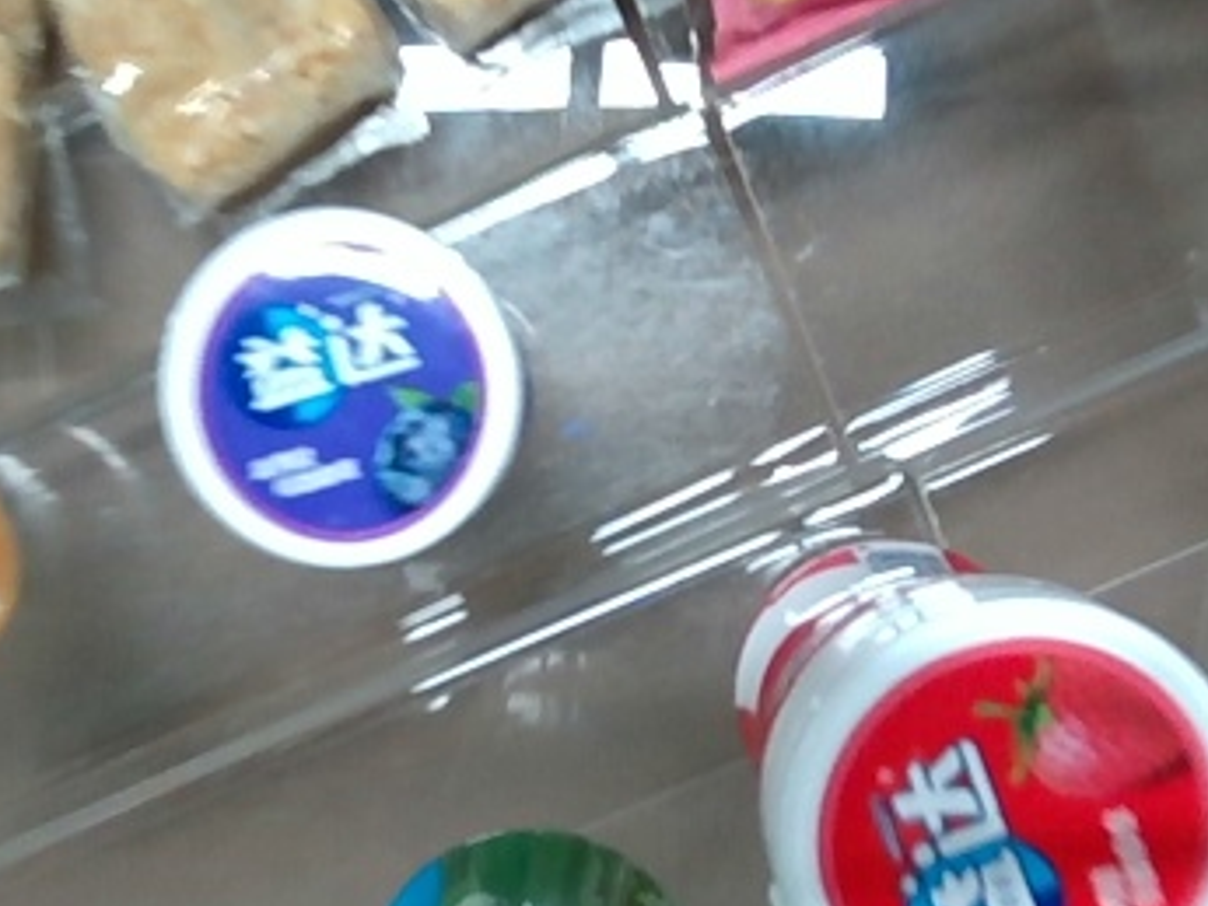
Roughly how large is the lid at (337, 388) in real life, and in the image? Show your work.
Physical size: about 5.6 cm
Opposite edges: (159, 388), (523, 388)
Size in pixels = 523 - 159 = 364 px
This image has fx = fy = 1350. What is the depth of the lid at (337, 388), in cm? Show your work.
Distance = focal length * physical size / size in pixels = 1350 * 5.6 / 364 = 20.8 cm
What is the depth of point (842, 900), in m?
0.15
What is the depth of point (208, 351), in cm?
20.7
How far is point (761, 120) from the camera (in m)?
0.36
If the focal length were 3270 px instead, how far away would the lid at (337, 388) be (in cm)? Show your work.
Distance = focal length * physical size / size in pixels = 3270 * 5.6 / 364 = 50.3 cm
